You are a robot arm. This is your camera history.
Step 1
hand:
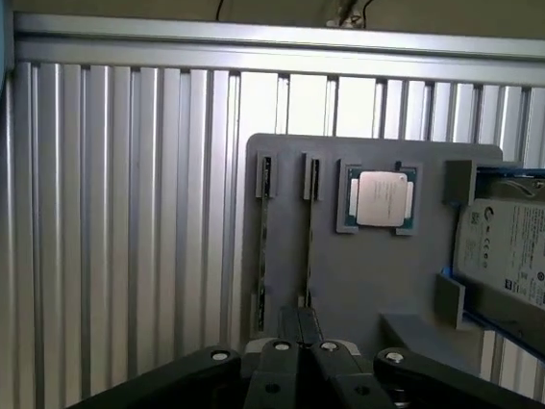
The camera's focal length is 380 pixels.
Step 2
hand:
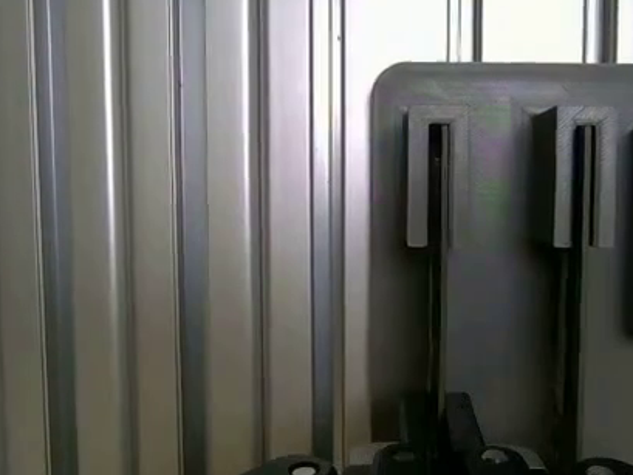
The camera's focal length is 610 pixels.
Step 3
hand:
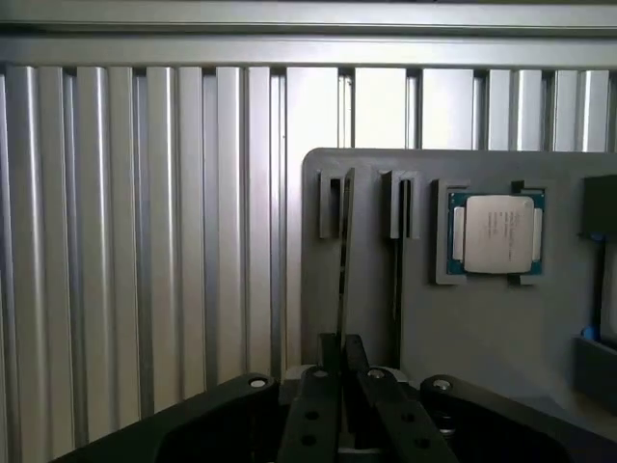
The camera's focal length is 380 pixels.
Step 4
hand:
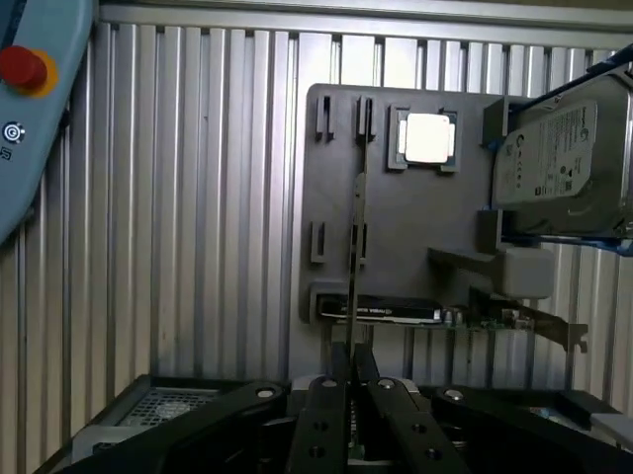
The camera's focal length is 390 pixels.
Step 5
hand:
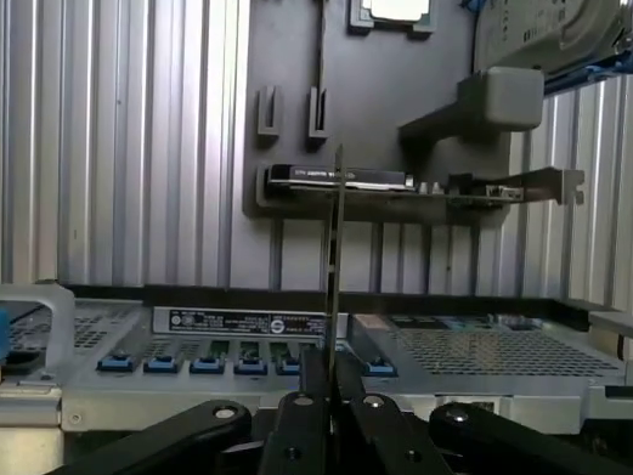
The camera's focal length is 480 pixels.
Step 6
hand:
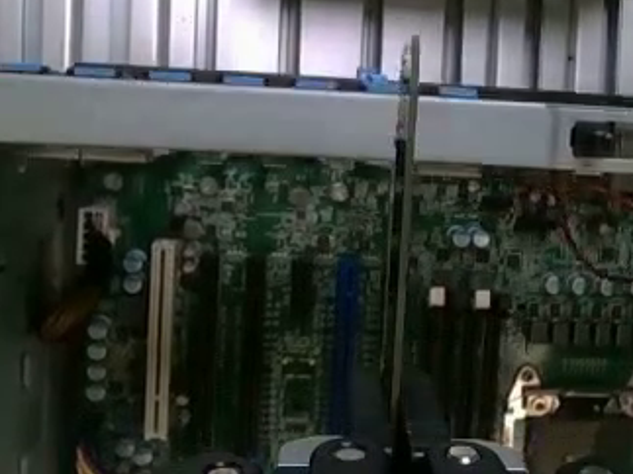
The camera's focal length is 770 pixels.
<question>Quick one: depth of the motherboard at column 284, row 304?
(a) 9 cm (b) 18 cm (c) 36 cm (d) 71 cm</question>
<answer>(c) 36 cm</answer>
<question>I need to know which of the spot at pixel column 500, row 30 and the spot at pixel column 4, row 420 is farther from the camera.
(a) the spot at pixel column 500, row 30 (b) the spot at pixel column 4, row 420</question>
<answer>(a) the spot at pixel column 500, row 30</answer>
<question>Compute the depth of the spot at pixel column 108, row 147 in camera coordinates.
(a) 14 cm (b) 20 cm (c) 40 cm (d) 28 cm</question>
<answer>(b) 20 cm</answer>
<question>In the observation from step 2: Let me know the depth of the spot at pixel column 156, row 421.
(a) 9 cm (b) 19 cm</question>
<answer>(b) 19 cm</answer>
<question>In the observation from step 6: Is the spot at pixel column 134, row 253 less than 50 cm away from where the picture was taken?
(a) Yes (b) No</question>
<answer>(a) Yes</answer>
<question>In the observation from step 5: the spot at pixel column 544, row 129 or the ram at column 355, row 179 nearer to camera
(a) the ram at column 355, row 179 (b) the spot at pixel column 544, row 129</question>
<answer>(a) the ram at column 355, row 179</answer>
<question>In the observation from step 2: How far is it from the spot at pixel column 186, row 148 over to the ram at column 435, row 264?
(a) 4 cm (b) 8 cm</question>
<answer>(b) 8 cm</answer>
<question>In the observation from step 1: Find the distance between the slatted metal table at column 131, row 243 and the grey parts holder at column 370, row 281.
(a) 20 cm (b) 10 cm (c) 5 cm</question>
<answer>(a) 20 cm</answer>
